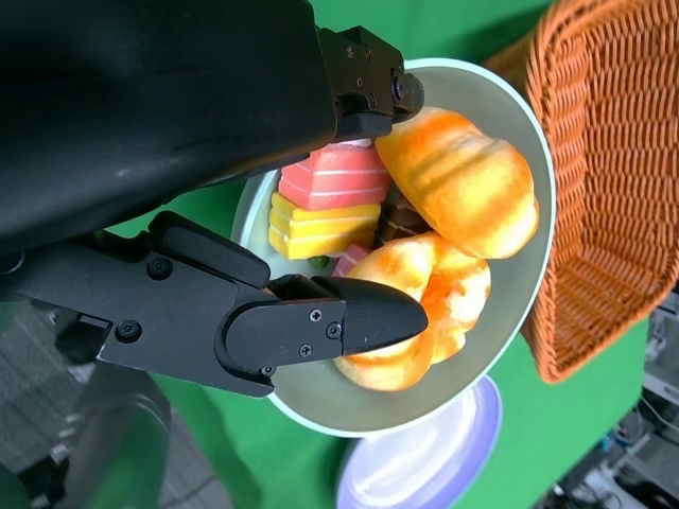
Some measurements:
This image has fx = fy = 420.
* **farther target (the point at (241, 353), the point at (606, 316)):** the point at (606, 316)
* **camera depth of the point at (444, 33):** 28.8 cm
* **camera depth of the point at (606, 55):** 34.2 cm
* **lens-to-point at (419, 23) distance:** 27.6 cm
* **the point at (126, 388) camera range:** 45.9 cm
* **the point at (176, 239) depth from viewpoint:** 10.8 cm
